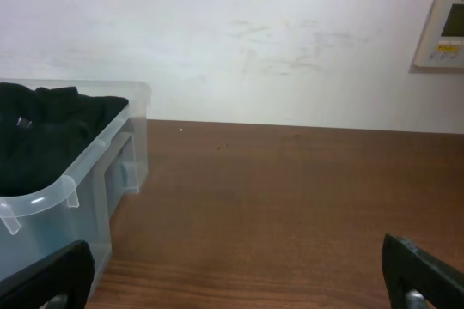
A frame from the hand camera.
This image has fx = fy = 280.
Query: If the gripper moves 5 cm in the direction it points, is it still short of the container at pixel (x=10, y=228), or not? Reply YES or NO.
Result: YES
Query: right of the claw: the container? Reply YES or NO.
Result: NO
Query: Estimate how much forward motion is left before the fingertips draw even with the larger black garment at pixel (x=37, y=127). Measure in centimeters. Number only.
Result: 17.1
Query: Which direction, left or right, aligns the end effector with the larger black garment at pixel (x=37, y=127)?
Result: left
